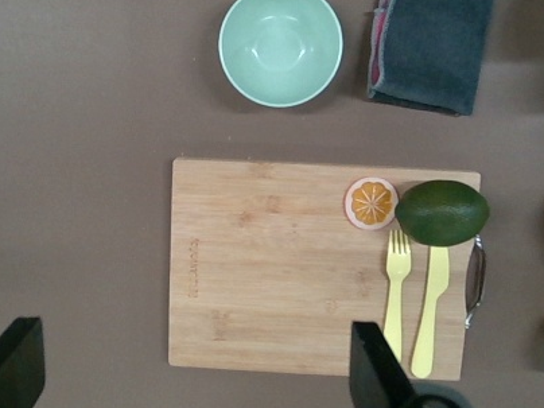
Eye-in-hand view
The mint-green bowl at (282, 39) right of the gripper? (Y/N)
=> Y
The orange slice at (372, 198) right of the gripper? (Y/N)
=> Y
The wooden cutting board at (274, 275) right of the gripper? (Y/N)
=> Y
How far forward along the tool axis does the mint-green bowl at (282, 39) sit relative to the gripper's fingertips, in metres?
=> 0.399 m
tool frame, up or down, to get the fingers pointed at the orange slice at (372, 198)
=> down
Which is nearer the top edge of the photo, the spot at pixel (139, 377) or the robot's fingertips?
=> the robot's fingertips
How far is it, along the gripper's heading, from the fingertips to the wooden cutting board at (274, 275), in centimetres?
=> 39.8 cm
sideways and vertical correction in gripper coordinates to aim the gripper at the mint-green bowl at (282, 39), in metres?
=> 0.062 m to the right and 0.123 m up
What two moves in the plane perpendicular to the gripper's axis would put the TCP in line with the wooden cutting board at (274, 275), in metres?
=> 0.056 m to the right and 0.132 m down
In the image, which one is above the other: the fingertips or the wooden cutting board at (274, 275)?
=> the wooden cutting board at (274, 275)
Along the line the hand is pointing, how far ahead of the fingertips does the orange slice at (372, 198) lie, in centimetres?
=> 38.8 cm
